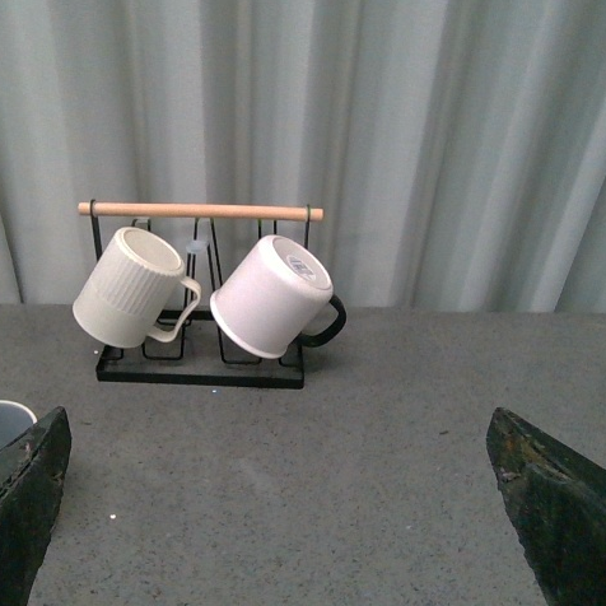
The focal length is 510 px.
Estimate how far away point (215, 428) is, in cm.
49.3
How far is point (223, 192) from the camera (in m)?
0.64
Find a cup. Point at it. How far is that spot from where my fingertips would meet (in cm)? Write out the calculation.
Where the fingertips would meet: pixel (267, 420), depth ~ 10.0 cm
Cup: pixel (138, 274), depth ~ 46.1 cm
Ahead = object depth - fingertip depth = 46.1 - 10.0 = 36.1 cm
Right of the fingertips ~ -8.9 cm
Down from the fingertips ~ -5.2 cm
Distance = sqrt(ahead**2 + right**2 + down**2) = sqrt(36.1**2 + (-8.9)**2 + (-5.2)**2) = 37.5 cm
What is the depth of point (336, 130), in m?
0.62
